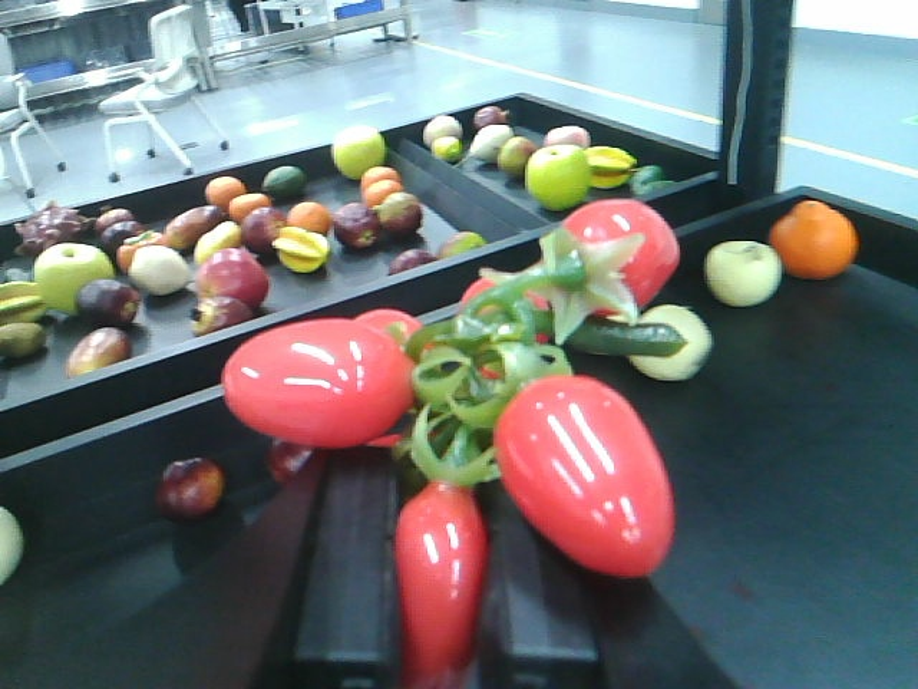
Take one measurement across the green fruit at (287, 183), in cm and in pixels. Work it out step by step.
Real size: about 8.3 cm
Opposite edges: (263, 183), (304, 183)
Size in pixels = 304 - 263 = 41 px
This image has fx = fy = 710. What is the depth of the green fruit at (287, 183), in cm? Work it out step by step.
Distance from the camera = focal length * real size / size in pixels = 710 * 8.3 / 41 = 143.7 cm
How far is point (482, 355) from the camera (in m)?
0.124
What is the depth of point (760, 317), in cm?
85.9
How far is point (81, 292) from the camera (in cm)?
104.2
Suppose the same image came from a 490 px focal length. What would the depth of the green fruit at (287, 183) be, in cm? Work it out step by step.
Distance from the camera = focal length * real size / size in pixels = 490 * 8.3 / 41 = 99.2 cm
